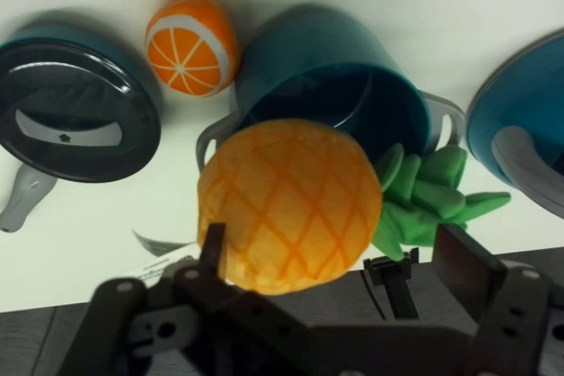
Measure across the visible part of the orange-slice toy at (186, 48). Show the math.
Physical size ≈ 5.1 cm
Edges: (146, 48), (237, 48)
Size in the image = 237 - 146 = 91 px
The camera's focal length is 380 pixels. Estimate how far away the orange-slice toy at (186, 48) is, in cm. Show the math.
Depth = focal length × physical size / size in the image = 380 × 5.1 / 91 = 21.3 cm
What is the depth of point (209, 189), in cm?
16.9
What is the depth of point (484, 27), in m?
0.254
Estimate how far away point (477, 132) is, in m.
0.293
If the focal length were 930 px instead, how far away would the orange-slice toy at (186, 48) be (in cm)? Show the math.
Depth = focal length × physical size / size in the image = 930 × 5.1 / 91 = 52.1 cm
